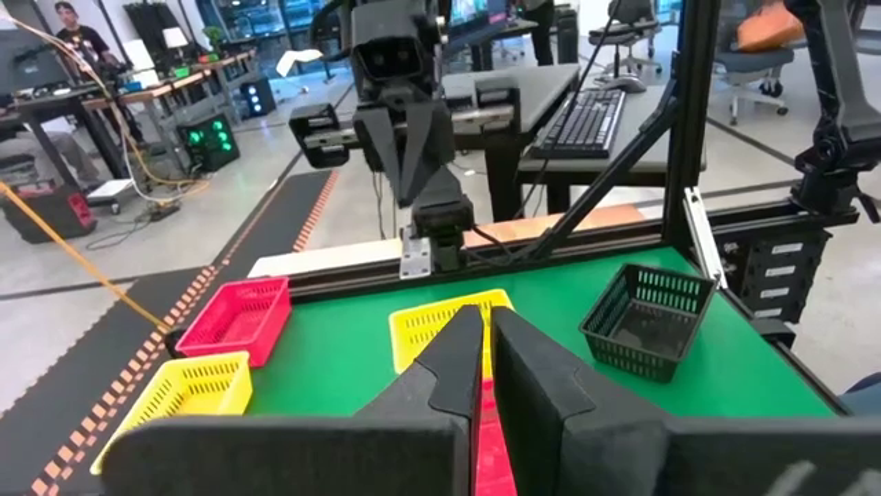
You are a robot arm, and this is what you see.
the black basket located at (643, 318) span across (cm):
12.3
